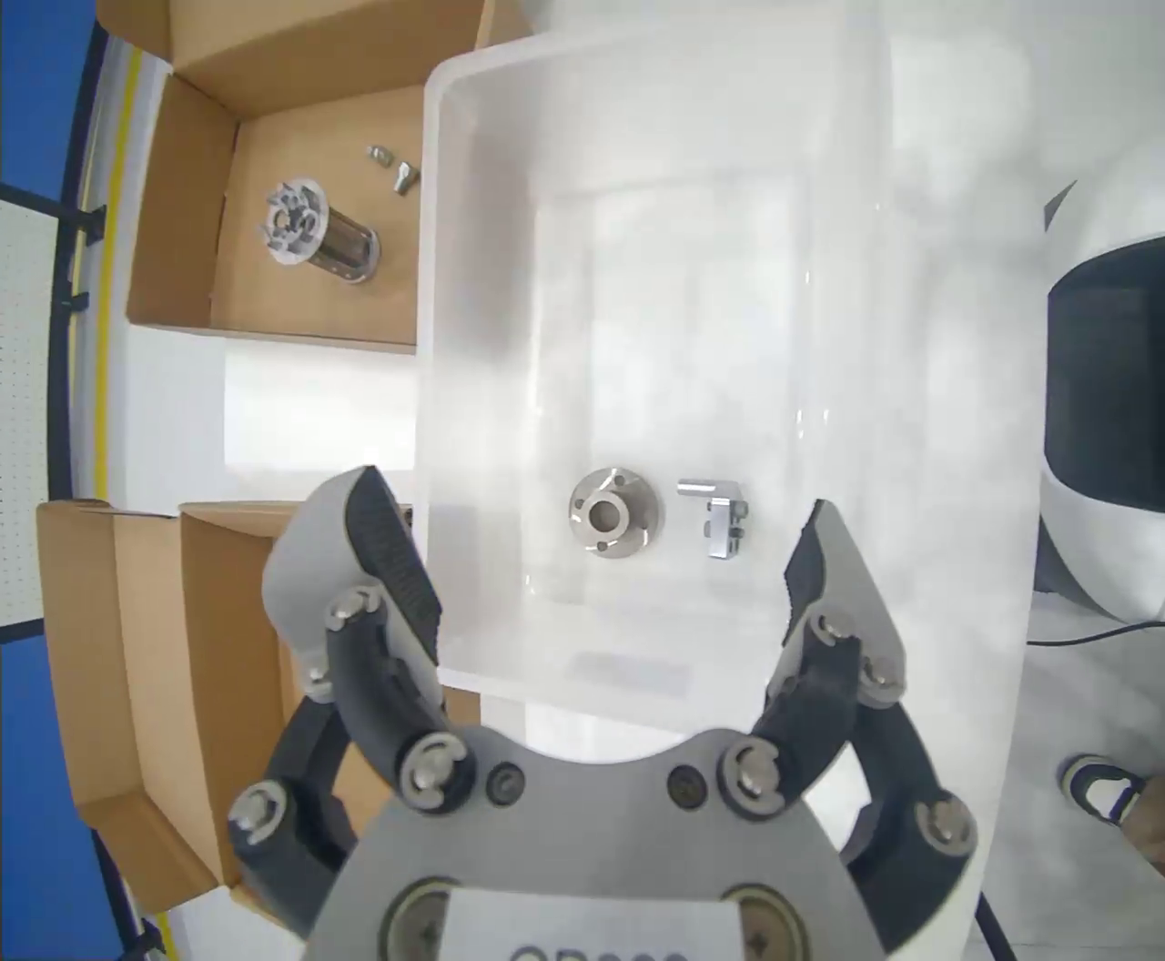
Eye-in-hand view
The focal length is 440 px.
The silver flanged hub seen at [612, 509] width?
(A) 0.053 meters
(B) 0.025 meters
A
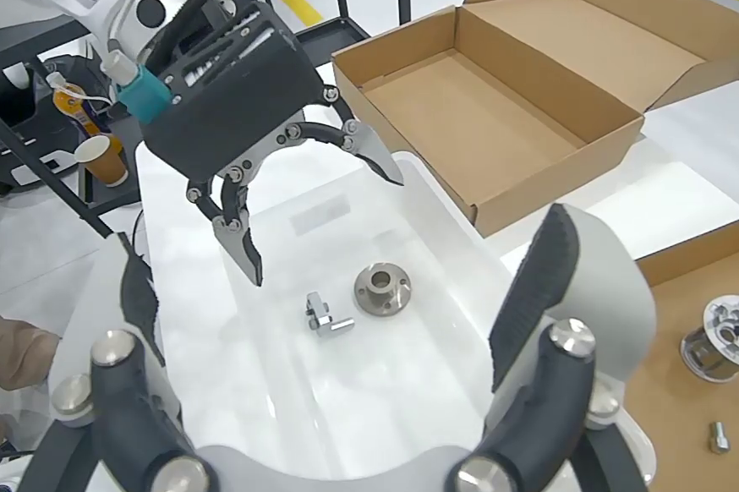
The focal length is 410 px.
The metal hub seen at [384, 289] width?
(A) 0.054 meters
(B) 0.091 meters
A
